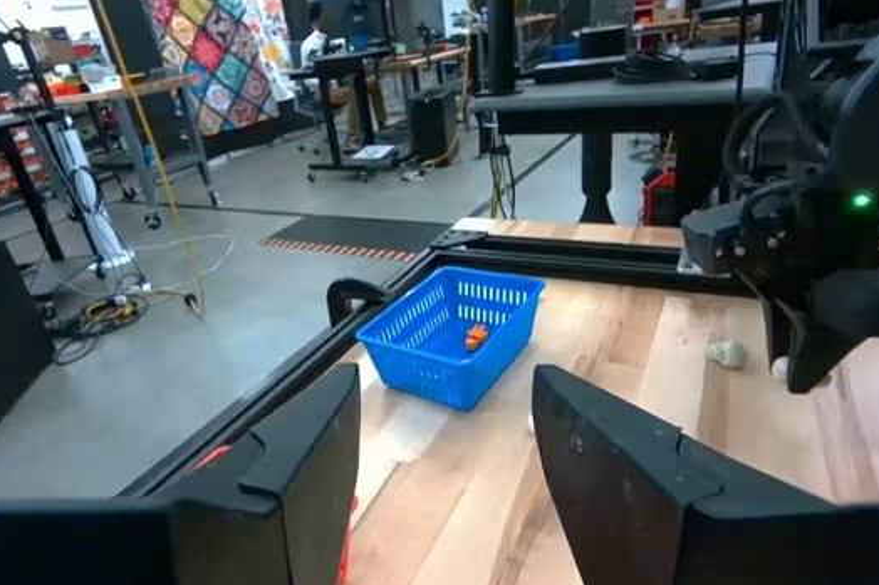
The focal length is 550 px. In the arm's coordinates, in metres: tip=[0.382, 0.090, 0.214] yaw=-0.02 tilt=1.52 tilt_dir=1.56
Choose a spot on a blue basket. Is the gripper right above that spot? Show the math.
Blue basket: pixel (425, 362)
Spot straight below the gripper: below the image
Gap right in the image ~ -0.009 m
Gap up in the image ~ 0.281 m
Image right, in the arm's axes = (cos(yaw), sin(yaw)) = (cos(-0.02), sin(-0.02)) = (1.000, -0.020)
Image up, in the arm's axes = (-sin(yaw), cos(yaw)) = (0.020, 1.000)
Move = gap right * image right + gap up * image up = -0.009 * (1.000, -0.020) + 0.281 * (0.020, 1.000) = (-0.003, 0.281) m
Goal = tip + move = (0.382, 0.090) + (-0.003, 0.281) = (0.379, 0.371) m
Length of the move = sqrt((-0.003)**2 + 0.281**2) = 0.281 m
Lined up (within 0.02 m)? 0.281 >= 0.02, so no
